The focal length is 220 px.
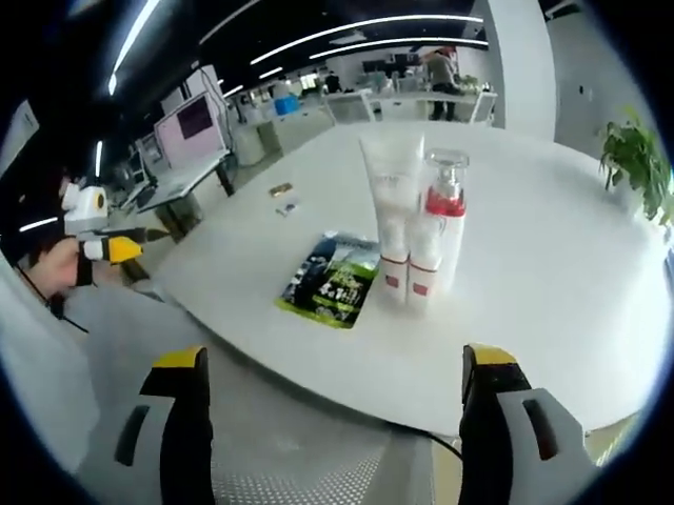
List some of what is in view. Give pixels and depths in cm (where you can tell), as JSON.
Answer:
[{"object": "white tube", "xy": [391, 216], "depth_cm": 19.2}, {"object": "round white table", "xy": [548, 304]}, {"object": "white pump bottle", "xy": [439, 226], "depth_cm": 16.4}]

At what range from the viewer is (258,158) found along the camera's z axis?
350.4cm

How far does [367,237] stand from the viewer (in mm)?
362

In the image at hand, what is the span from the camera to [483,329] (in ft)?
0.659

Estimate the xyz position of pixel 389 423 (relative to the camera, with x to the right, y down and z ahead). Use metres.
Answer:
(0.055, 0.168, 0.169)

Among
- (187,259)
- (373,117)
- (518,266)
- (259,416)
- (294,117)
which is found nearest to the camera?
(259,416)

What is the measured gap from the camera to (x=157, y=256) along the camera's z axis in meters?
1.466

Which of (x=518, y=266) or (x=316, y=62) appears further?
(x=316, y=62)

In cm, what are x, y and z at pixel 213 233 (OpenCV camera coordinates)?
(-31.1, -5.3, 51.9)

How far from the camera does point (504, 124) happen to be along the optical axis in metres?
1.656

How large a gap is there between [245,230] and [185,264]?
173 millimetres

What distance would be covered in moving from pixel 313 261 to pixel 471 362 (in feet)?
0.952

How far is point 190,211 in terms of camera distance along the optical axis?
5.562 ft

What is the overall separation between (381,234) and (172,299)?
428 mm

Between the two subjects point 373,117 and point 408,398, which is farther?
point 373,117

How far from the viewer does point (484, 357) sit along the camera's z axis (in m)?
0.071

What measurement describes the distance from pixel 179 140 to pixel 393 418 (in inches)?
38.48

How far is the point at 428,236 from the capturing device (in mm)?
168
